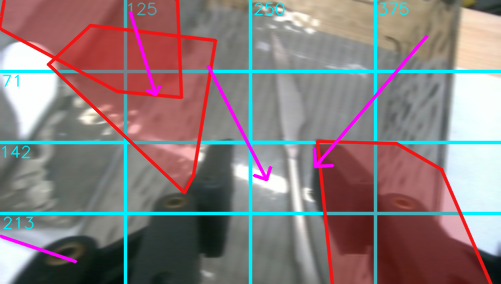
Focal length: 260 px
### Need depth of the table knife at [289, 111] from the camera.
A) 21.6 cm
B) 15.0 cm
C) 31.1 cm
A

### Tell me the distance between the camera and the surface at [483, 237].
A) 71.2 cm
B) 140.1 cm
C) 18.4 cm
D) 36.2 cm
C

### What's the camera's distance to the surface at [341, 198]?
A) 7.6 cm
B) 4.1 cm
A

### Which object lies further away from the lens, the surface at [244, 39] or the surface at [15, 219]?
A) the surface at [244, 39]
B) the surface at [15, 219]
A

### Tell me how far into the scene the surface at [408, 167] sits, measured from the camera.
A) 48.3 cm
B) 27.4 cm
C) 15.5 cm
C

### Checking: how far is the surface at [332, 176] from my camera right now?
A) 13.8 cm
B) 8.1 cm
B

